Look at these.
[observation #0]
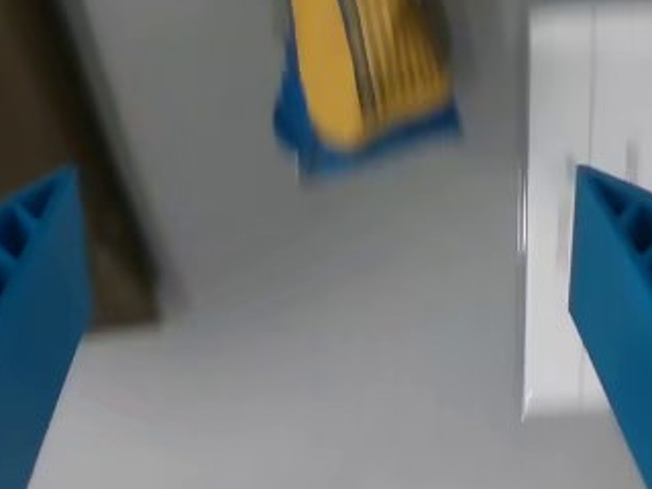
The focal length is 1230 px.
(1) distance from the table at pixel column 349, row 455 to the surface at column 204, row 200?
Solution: Approximately 8.2 centimetres
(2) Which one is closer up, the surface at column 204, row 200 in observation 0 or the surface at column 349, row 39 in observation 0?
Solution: The surface at column 349, row 39 in observation 0
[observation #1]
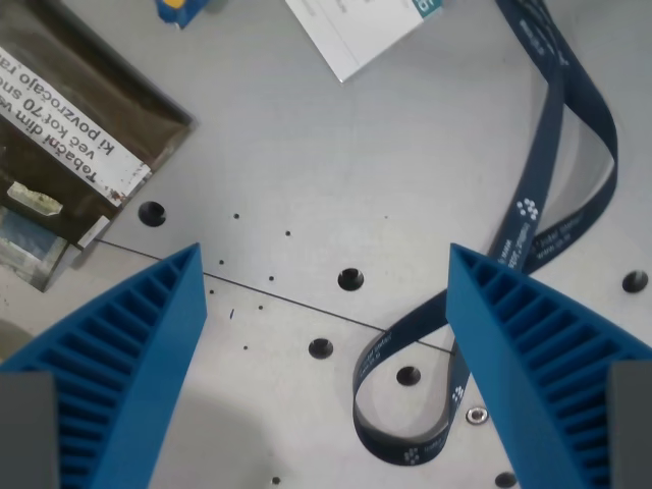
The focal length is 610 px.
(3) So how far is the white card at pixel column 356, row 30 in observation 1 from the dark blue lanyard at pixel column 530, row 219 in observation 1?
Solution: Approximately 15.9 centimetres
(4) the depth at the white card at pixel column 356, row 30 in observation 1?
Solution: Approximately 35.8 centimetres
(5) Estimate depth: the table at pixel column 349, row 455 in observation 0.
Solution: Approximately 33.0 centimetres
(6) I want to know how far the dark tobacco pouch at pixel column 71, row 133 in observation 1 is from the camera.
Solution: Approximately 37.9 centimetres
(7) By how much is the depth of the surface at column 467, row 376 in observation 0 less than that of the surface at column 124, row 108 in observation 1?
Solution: 5.3 centimetres
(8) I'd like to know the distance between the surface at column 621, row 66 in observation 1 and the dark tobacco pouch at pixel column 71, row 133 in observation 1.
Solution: Approximately 33.1 centimetres
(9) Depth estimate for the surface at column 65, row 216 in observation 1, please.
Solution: Approximately 39.0 centimetres
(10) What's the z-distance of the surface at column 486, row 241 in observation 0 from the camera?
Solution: Approximately 30.2 centimetres
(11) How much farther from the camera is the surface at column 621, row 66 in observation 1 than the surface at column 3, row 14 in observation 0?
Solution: 9.5 centimetres
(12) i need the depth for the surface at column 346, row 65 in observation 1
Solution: Approximately 36.6 centimetres
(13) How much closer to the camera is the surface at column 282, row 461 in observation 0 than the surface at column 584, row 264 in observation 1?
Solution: 8.9 centimetres
